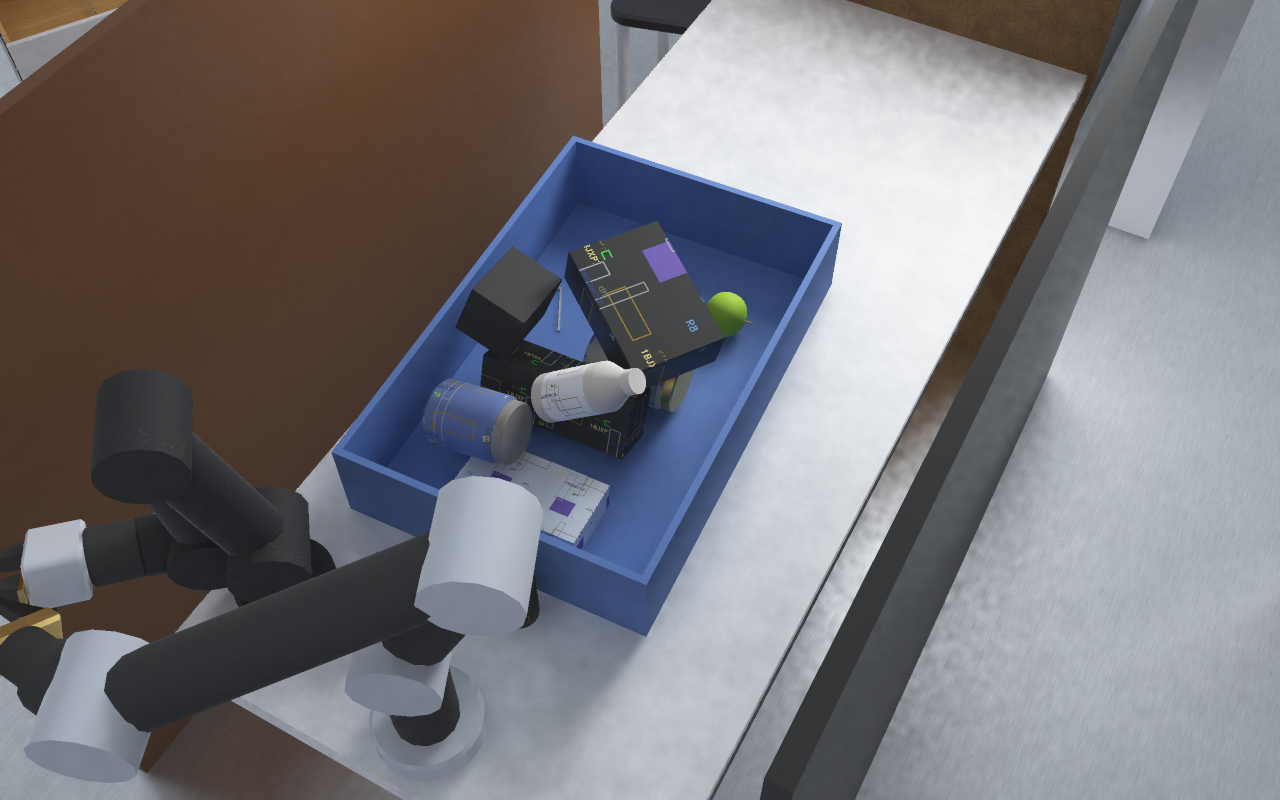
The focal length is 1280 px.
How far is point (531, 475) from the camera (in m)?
1.532
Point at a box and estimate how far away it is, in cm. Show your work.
Location: (643, 304)
Edge pixels: (607, 238), (679, 374)
Apparent size = sqrt((679 - 607)^2 + (374 - 238)^2) = 154 px
Actual size: about 19.1 cm
Depth = focal length * actual size / apparent size = 1280 * 19.1 / 154 = 158.8 cm
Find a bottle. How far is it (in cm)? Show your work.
Location: (584, 390)
Edge pixels: (583, 365), (593, 414)
Apparent size = sqrt((593 - 583)^2 + (414 - 365)^2) = 50 px
Actual size: about 5.7 cm
Depth = focal length * actual size / apparent size = 1280 * 5.7 / 50 = 145.9 cm
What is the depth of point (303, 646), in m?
1.064
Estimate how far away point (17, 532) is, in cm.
160.6
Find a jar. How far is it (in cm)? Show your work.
Location: (477, 422)
Edge pixels: (426, 405), (529, 438)
Apparent size = sqrt((529 - 426)^2 + (438 - 405)^2) = 108 px
Actual size: about 12.8 cm
Depth = focal length * actual size / apparent size = 1280 * 12.8 / 108 = 151.7 cm
